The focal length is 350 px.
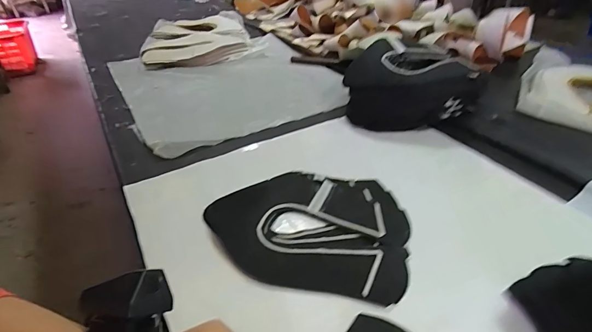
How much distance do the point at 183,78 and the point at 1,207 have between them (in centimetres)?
136.4

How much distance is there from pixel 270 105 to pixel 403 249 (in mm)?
395

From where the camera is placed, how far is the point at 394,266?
0.388 metres

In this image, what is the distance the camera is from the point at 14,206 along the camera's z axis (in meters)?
1.580

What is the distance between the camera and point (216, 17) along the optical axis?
1.212m

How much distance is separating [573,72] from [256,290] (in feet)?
2.765

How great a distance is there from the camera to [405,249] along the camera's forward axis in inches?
16.04

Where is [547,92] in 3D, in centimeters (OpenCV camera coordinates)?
(46.9, -13.8, 65.8)

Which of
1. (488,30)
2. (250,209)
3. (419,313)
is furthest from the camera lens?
(488,30)

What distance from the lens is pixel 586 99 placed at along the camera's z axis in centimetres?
71.6

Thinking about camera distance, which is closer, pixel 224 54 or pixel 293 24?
pixel 224 54

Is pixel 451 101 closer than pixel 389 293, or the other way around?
pixel 389 293

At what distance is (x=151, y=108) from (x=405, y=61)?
0.516m

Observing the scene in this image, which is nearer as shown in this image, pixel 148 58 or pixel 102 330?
pixel 102 330

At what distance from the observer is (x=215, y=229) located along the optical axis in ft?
1.470

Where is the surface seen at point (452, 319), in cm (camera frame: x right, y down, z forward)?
(15.2, 14.9, 34.4)

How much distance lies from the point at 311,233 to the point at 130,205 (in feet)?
0.848

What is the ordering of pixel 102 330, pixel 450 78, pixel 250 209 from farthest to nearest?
pixel 450 78
pixel 250 209
pixel 102 330

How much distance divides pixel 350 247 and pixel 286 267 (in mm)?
77

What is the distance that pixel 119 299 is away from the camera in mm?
223

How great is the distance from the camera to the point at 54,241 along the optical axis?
5.170ft

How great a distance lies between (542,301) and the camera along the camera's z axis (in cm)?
33.8

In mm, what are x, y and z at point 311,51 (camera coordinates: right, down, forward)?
(41, -315, 966)
